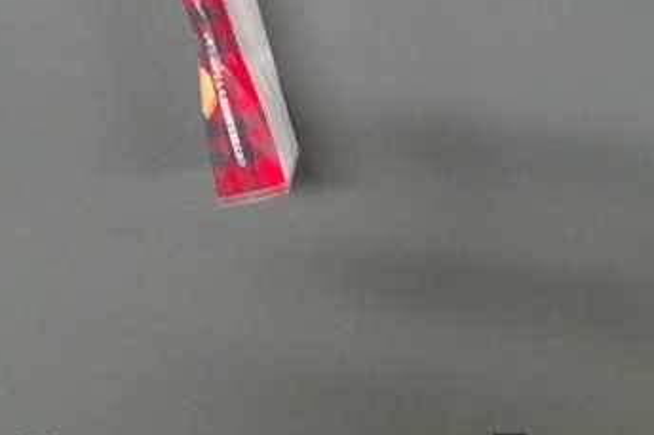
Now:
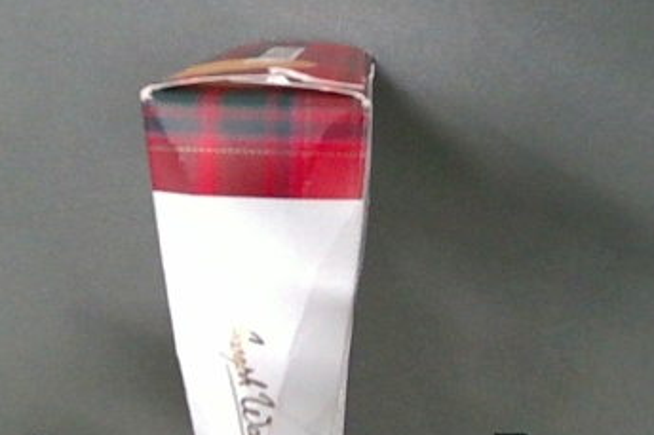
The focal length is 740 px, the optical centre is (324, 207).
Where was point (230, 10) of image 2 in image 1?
out of view
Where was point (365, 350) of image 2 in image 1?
out of view
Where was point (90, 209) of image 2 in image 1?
out of view
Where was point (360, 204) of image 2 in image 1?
out of view
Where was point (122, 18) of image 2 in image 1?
out of view
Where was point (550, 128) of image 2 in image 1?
out of view
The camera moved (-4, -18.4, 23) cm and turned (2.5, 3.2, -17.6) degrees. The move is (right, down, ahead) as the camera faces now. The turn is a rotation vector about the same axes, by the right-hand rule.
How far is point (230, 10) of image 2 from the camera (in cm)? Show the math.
Same point in image 1: out of view, so can't triangulate
Estimated depth ≈ 23.0 cm
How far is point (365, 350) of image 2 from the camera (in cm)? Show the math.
Same point in image 1: out of view, so can't triangulate
Estimated depth ≈ 25.4 cm
